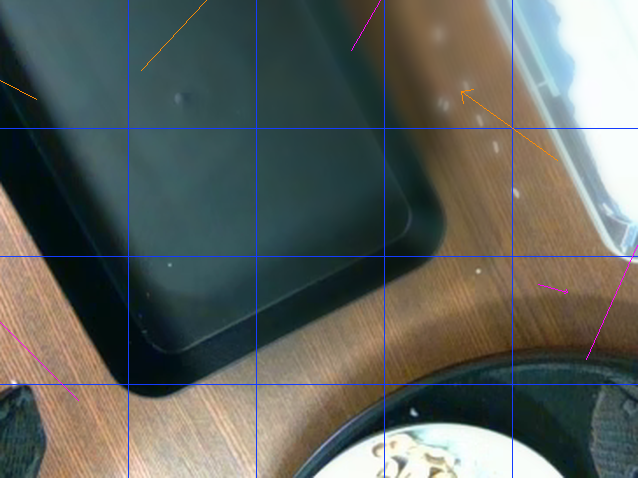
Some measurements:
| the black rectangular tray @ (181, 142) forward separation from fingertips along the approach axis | 0.229 metres |
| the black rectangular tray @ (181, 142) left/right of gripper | left |
